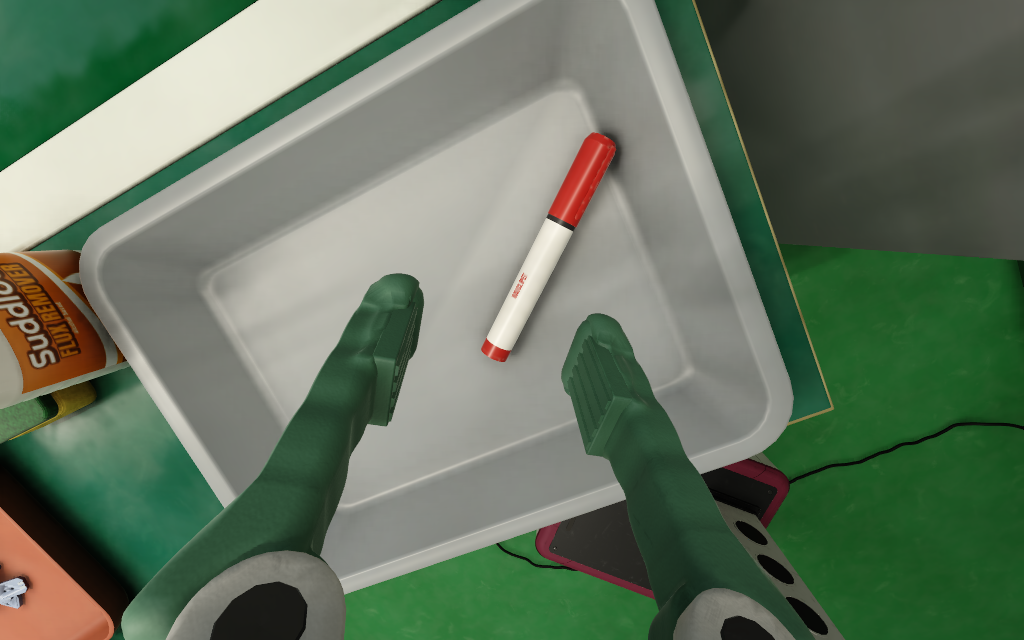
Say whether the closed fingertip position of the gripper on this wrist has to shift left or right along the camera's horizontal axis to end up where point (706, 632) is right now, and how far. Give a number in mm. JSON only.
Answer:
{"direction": "right", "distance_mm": 32}

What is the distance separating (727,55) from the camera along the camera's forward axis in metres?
0.45

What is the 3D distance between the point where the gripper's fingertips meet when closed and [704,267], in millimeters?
129

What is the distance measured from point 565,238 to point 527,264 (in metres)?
0.03

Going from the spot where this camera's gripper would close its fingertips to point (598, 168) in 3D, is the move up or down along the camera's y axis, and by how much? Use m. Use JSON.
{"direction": "up", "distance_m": 0.084}

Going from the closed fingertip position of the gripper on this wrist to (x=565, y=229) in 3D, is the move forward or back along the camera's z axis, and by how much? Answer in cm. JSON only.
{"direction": "forward", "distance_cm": 8.5}

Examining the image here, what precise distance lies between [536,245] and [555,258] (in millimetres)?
13

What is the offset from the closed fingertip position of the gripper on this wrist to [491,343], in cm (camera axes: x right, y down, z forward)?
(-0.7, 0.9, 10.4)

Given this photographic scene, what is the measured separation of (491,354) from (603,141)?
0.427 feet

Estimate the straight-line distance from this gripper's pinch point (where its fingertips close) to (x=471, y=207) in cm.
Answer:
12.7

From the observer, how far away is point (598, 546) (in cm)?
87.3

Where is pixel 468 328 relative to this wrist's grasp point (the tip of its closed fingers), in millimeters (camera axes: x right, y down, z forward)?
(-22, 0, 120)

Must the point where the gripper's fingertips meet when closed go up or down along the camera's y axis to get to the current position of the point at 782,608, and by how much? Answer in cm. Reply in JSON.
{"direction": "down", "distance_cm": 4.2}

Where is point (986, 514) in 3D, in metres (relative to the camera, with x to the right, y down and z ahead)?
(1.201, 0.492, 1.032)

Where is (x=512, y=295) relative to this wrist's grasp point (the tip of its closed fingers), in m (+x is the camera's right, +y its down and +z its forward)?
(0.005, -0.019, 0.097)

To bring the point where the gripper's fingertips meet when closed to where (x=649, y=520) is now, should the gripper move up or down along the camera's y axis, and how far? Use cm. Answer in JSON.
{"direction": "down", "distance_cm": 3.7}

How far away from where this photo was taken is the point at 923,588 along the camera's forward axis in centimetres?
109.3

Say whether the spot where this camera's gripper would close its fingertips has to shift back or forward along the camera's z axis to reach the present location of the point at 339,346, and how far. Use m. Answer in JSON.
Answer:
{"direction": "back", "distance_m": 0.039}

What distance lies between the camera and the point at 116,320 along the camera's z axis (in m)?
0.23

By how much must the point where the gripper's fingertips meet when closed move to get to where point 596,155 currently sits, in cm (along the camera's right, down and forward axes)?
(4.9, -9.0, 7.4)
